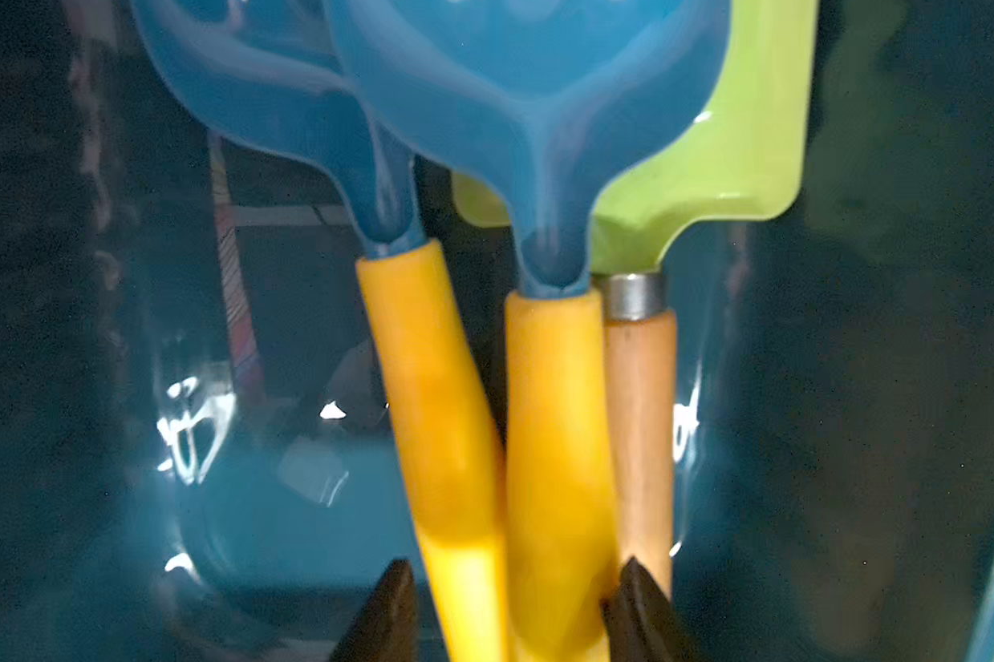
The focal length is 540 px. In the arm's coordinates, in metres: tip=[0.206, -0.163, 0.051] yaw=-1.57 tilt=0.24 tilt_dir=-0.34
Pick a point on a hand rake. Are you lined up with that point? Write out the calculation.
Hand rake: pixel (530, 89)
Spot straight below the gripper: (509, 591)
Gap right in the picture ≈ 0.005 m
Gap up in the picture ≈ 0.080 m
Picture right, in the arm's axes = (cos(yaw), sin(yaw)) = (cos(-1.57), sin(-1.57)) = (0.001, -1.000)
Picture up, in the arm's axes = (-sin(yaw), cos(yaw)) = (1.000, 0.001)
Move = gap right × picture right + gap up × picture up = 0.005 × (0.001, -1.000) + 0.080 × (1.000, 0.001) = (0.080, -0.005) m
Target = tip + move = (0.206, -0.163) + (0.080, -0.005) = (0.286, -0.168) m
Length of the move = √(0.080² + (-0.005)²) = 0.080 m
Lined up (within 0.02 m)? 0.080 ≥ 0.02, so no
